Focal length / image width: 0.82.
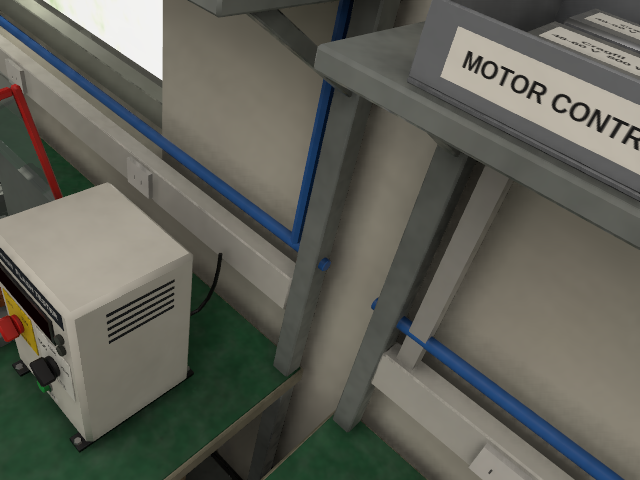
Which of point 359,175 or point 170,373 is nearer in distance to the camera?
point 359,175

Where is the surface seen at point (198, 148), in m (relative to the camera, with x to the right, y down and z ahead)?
(-0.240, -0.181, 1.047)

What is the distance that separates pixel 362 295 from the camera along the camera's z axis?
35.35 inches

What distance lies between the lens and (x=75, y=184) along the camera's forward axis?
1360 millimetres

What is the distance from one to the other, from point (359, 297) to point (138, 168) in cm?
53.4

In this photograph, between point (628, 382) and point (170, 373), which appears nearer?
point (628, 382)

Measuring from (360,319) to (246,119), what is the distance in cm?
40.1

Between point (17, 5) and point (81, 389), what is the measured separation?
1.243m

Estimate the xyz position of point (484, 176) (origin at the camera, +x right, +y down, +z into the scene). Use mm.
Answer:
(187, -72, 601)

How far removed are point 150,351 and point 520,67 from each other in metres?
0.719

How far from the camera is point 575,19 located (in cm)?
38.0

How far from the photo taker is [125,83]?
1.273 m

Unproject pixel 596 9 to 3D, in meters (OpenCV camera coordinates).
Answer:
(0.220, -0.183, 0.420)

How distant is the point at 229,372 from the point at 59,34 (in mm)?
1016

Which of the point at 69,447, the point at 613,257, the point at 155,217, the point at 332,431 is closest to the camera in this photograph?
the point at 613,257

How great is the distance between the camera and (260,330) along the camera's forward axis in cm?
116.2

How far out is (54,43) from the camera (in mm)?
1430

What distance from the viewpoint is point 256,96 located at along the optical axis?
87.8 cm

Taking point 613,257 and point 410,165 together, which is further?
point 410,165

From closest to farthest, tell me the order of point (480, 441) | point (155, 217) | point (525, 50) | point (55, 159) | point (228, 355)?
1. point (525, 50)
2. point (480, 441)
3. point (228, 355)
4. point (155, 217)
5. point (55, 159)

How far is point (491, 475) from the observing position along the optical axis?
2.474 feet

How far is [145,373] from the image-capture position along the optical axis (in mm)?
863

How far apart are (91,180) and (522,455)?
1.233 metres
